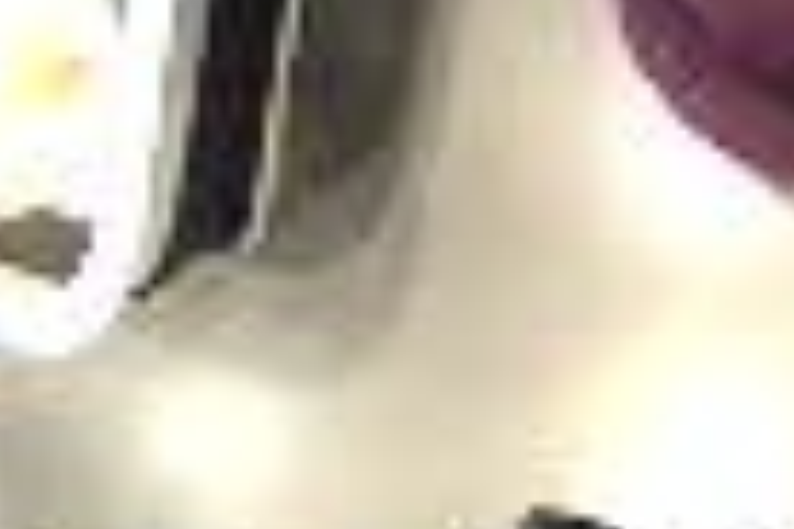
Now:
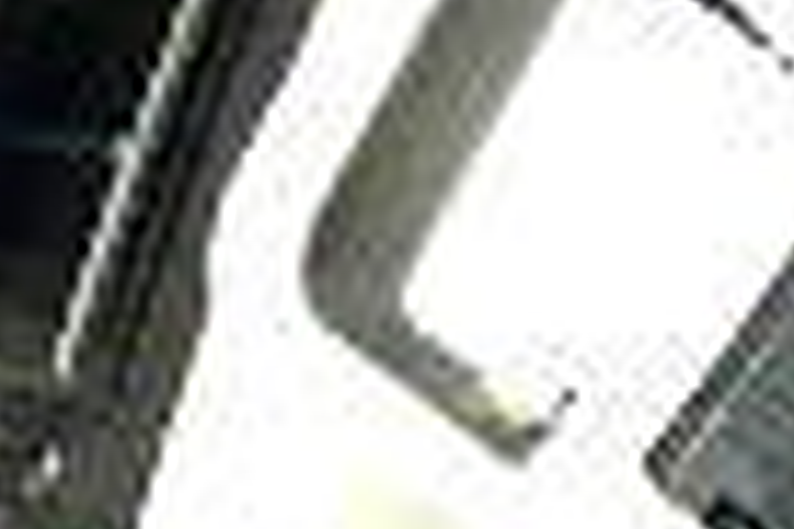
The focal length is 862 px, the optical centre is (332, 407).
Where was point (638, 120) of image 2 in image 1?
out of view
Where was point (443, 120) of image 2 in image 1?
out of view
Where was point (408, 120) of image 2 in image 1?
out of view
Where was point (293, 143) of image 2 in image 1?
out of view
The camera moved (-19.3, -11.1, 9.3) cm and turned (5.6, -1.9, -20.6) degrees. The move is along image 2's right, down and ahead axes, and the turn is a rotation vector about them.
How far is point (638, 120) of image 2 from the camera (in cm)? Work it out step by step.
Same point in image 1: out of view, so can't triangulate
Depth by eye ≈ 36.3 cm
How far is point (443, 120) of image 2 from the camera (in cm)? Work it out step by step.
Same point in image 1: out of view, so can't triangulate
Depth by eye ≈ 39.1 cm
